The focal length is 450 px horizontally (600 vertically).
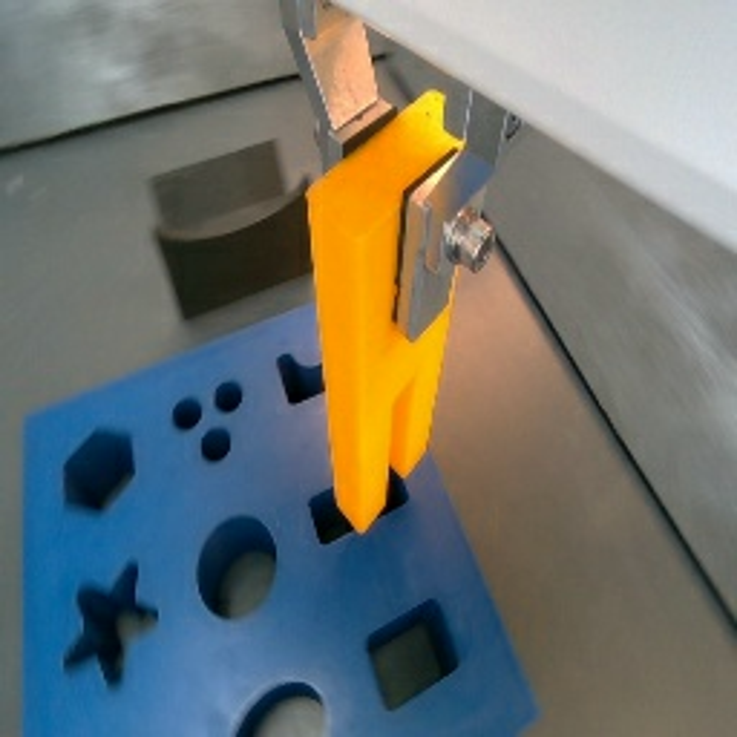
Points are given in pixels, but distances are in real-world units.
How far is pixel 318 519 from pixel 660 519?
0.240 m

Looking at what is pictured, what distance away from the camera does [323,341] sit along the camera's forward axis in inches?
5.99

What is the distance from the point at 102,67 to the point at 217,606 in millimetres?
426

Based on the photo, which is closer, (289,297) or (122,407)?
(122,407)

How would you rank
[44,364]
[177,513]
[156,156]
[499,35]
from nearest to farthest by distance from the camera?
1. [499,35]
2. [177,513]
3. [44,364]
4. [156,156]

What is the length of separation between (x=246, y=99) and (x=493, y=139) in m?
0.482

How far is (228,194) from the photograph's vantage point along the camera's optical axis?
418 mm

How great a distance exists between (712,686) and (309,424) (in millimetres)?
271

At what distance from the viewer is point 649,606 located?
28.9 centimetres

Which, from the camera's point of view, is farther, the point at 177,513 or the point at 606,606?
the point at 606,606

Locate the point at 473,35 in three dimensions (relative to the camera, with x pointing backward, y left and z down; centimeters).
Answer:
(-7.2, -1.8, -4.0)

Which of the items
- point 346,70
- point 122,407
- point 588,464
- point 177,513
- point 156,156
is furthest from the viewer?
point 156,156

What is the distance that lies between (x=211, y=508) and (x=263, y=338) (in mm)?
94

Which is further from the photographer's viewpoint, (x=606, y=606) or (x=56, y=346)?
(x=56, y=346)

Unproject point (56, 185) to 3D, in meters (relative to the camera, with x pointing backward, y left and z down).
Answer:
(-0.444, 0.302, -0.139)

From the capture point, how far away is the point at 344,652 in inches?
8.96

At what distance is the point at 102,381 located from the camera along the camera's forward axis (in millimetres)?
349

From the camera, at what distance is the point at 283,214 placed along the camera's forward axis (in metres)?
0.352

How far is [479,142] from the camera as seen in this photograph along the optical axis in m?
0.106

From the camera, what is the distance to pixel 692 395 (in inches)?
12.24

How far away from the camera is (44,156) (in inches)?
18.21

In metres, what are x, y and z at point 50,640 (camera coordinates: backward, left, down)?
(-0.225, 0.156, 0.102)

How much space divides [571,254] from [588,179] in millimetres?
51
